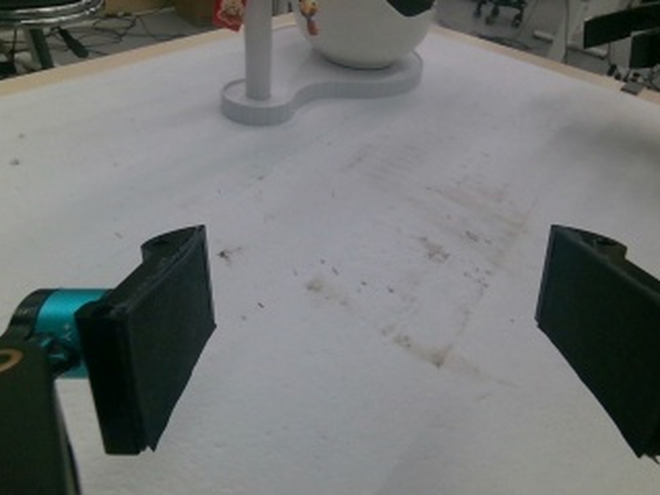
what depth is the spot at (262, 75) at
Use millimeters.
Around 340 mm
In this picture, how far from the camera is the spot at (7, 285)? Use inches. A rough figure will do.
Around 8 in
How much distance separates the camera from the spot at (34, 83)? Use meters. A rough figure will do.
Around 0.36 m
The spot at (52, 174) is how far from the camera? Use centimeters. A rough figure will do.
Around 28 cm
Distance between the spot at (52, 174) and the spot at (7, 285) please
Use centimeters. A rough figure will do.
Around 10 cm
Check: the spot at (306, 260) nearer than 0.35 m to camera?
Yes
